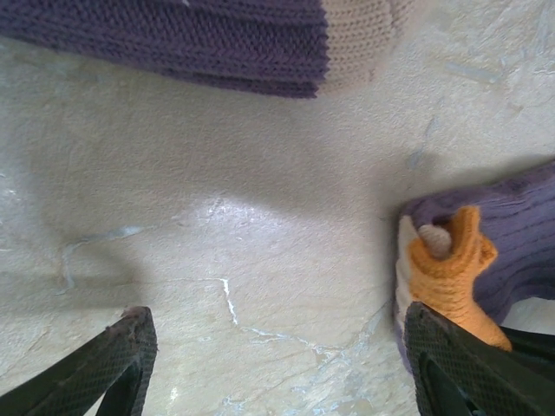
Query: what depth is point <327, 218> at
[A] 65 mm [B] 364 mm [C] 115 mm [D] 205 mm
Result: C
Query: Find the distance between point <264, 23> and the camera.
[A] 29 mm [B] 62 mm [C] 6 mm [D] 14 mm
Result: B
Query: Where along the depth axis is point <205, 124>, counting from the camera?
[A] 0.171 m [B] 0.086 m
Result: B
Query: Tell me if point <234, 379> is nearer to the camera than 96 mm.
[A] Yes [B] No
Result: B
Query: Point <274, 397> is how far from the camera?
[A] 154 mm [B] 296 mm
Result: A
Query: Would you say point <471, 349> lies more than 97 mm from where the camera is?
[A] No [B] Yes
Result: A
